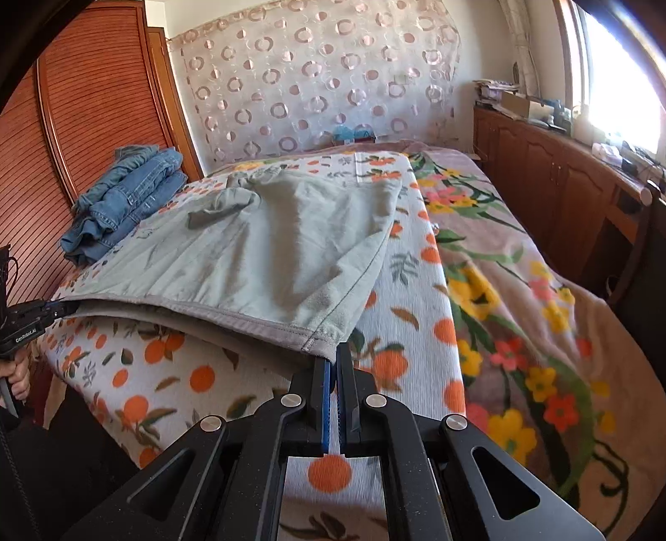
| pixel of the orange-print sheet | (413,300) |
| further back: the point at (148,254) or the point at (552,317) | the point at (552,317) |
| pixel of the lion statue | not found |
